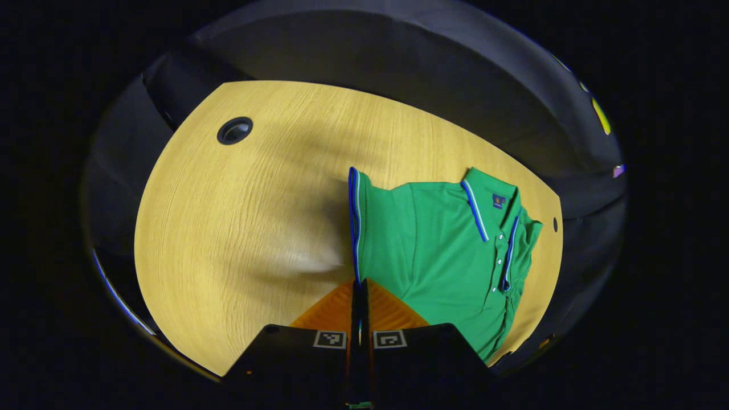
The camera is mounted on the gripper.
foreground pick, the spot at pixel (x=224, y=257) vs the spot at pixel (x=455, y=143): The spot at pixel (x=224, y=257)
distance the spot at pixel (x=421, y=155) to the spot at pixel (x=422, y=191): 2.6in
spatial distance the spot at pixel (x=285, y=78) to the spot at pixel (x=340, y=157): 8.7in
measured depth of the spot at pixel (x=400, y=207): 8.2in
the spot at pixel (x=400, y=207) to the spot at pixel (x=455, y=143) straight line: 7.3in
